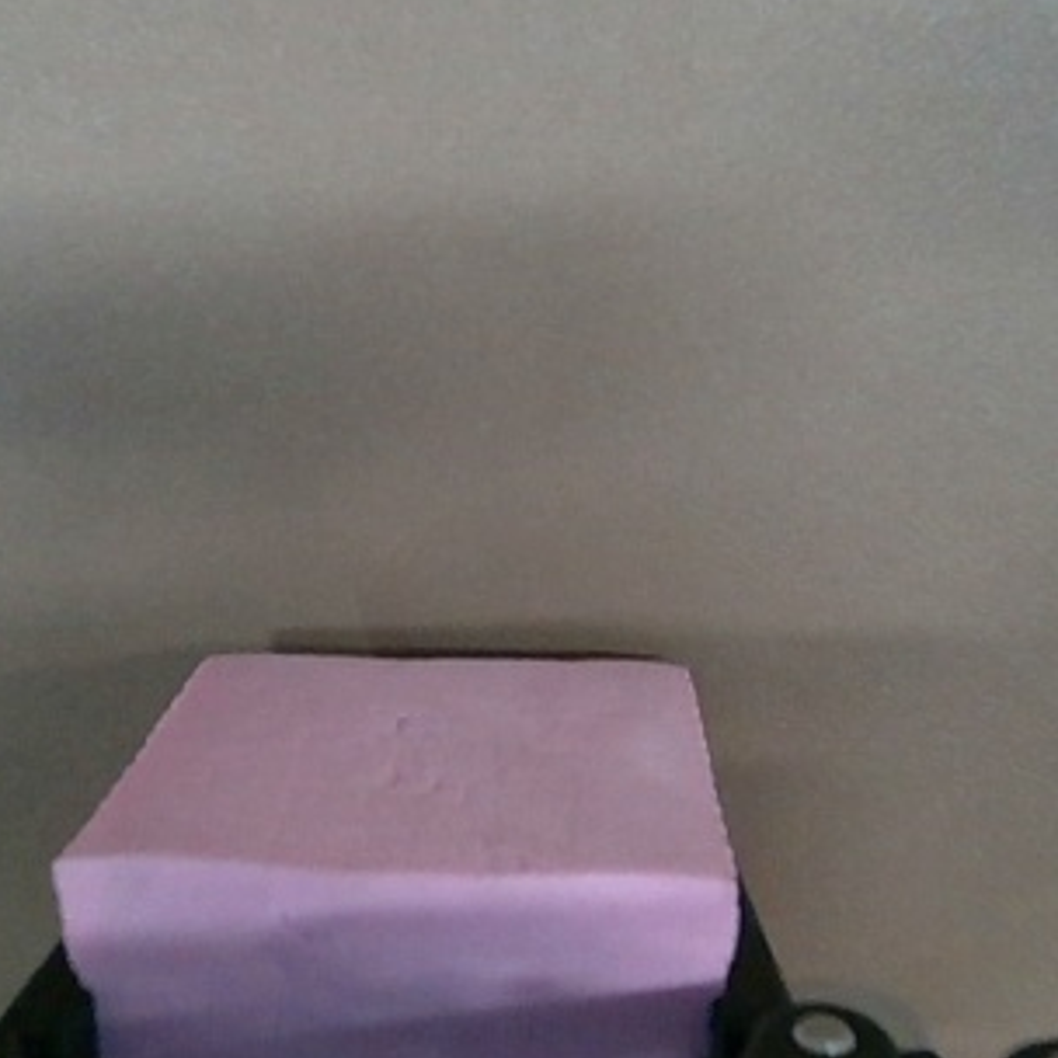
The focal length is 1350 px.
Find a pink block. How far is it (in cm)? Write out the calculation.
Position in the image: (405, 910)
Edge pixels: (67, 946), (732, 946)
Size in the image = 732 - 67 = 665 px
Real size: about 5.7 cm
Distance = focal length * real size / size in the image = 1350 * 5.7 / 665 = 11.6 cm
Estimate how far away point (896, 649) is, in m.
0.173
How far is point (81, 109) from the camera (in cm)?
16.4
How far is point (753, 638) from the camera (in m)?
0.174
